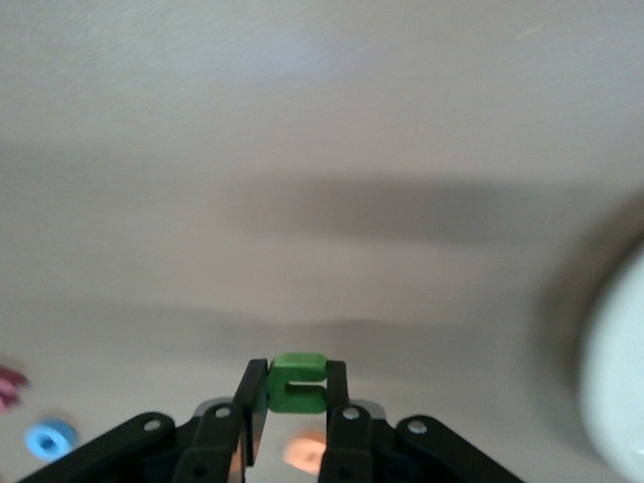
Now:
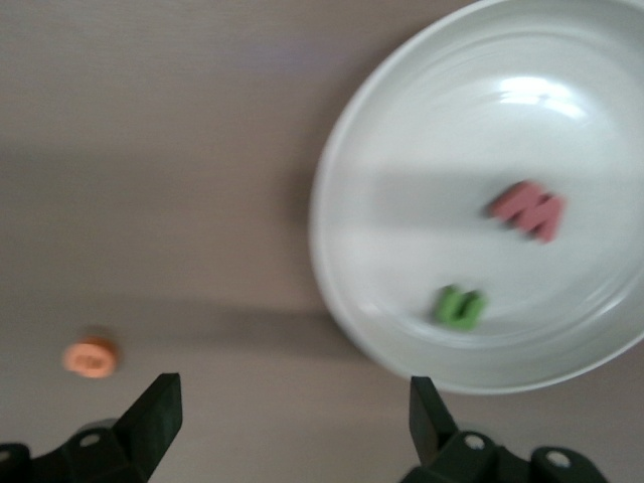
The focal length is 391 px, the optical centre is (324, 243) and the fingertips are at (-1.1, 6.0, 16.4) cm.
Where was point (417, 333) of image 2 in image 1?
out of view
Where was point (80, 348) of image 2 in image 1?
[300, 443]
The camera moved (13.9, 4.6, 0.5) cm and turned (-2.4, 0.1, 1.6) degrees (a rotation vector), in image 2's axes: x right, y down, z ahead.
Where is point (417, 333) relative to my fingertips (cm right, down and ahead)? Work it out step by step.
Match in image 1: out of view, so can't triangulate
Depth by eye ≈ 22.3 cm
Right of the camera = (x - centre x) * depth / focal length = (417 - 324) * 22.3 / 391 = 5.3 cm
Down from the camera = (y - centre y) * depth / focal length = (333 - 243) * 22.3 / 391 = 5.1 cm
Offset = (right, down, depth) - fingertips = (5.3, 5.1, 22.3) - (-1.1, 6.0, 16.4) = (6.4, -0.9, 5.9) cm
If I closed now, would that point be between the fingertips? no
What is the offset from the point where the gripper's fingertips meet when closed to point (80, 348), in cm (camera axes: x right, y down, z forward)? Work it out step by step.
Match in image 1: (300, 443)
Lens distortion: small
Without the rotation = (300, 443) rotated by (2.4, -0.1, -1.6) degrees = (305, 423)
Disparity in x = 305 - 80 = 225 px
Pixels from centre = 305 - 324 = -19 px
Depth = (focal length * move right - pixels from centre * move ahead) / disparity = (391 * 13.9 - (-19) * 0.5) / 225 = (5434.9 - (-9.5)) / 225 = 5444.4 / 225 = 24.2 cm
Right of the camera ≈ -15.3 cm
Down from the camera ≈ 6.6 cm
Offset = (right, down, depth) - fingertips = (-15.3, 6.6, 24.2) - (-1.1, 6.0, 16.4) = (-14.2, 0.6, 7.8) cm
If I closed now, would that point be between the fingertips? no
